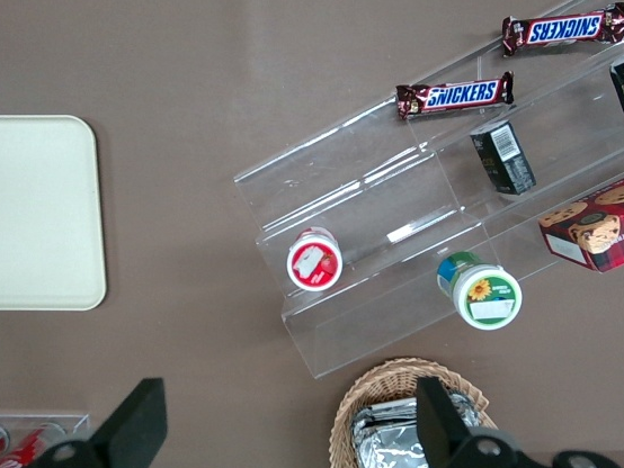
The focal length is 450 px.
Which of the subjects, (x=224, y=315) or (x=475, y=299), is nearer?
(x=475, y=299)

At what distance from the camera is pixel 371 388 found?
1.974 feet

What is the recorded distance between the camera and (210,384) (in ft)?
2.061

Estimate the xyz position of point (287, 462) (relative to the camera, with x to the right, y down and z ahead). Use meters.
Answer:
(-0.034, 0.326, 0.643)

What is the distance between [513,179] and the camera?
44.0cm

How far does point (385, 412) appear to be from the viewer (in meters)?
0.570

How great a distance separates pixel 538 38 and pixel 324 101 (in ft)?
0.829

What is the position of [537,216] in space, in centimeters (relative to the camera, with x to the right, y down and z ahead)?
(23.2, -1.8, 45.5)

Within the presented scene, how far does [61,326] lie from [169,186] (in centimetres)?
24.9

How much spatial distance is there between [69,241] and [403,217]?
0.440 metres

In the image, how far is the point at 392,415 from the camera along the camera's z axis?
1.857ft

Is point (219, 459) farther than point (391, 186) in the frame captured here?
Yes

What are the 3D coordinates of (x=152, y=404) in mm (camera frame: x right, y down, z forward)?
(-46, 49, 131)

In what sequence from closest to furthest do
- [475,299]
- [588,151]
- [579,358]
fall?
[475,299], [588,151], [579,358]

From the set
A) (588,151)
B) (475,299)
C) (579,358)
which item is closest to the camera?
(475,299)

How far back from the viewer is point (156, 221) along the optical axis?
589 millimetres

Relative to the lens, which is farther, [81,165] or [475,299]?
[81,165]

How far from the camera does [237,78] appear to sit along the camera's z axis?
553 millimetres

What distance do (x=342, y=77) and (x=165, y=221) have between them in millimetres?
293

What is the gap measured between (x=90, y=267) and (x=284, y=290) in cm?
25.8

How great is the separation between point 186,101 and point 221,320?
289mm

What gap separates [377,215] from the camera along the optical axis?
1.884 ft

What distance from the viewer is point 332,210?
570mm
